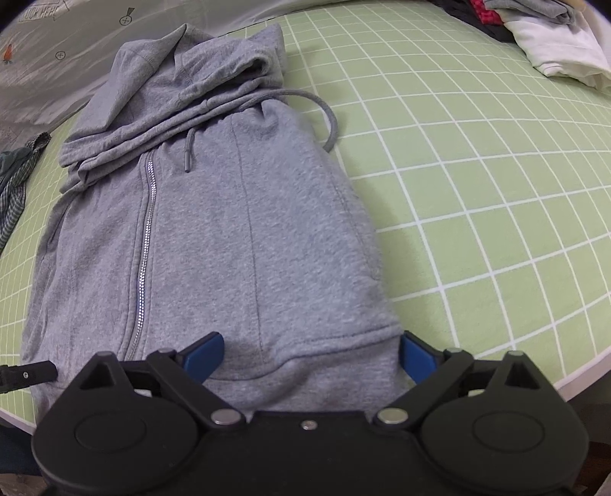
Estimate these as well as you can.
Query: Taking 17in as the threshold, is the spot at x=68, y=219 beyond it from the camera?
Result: nope
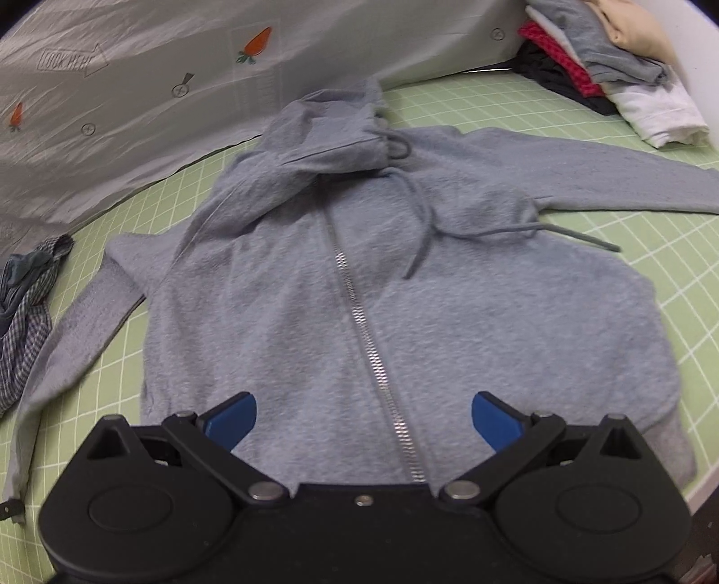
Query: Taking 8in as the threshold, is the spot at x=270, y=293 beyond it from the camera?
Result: yep
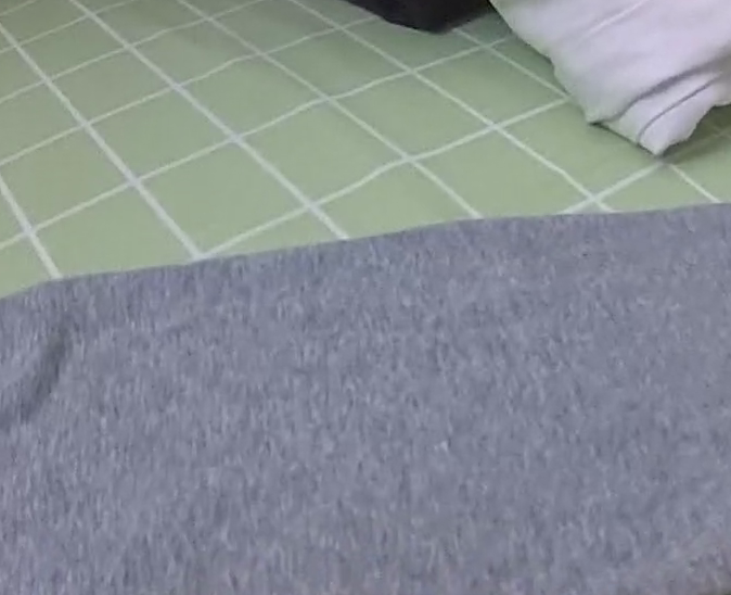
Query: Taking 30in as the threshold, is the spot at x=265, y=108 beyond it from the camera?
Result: nope
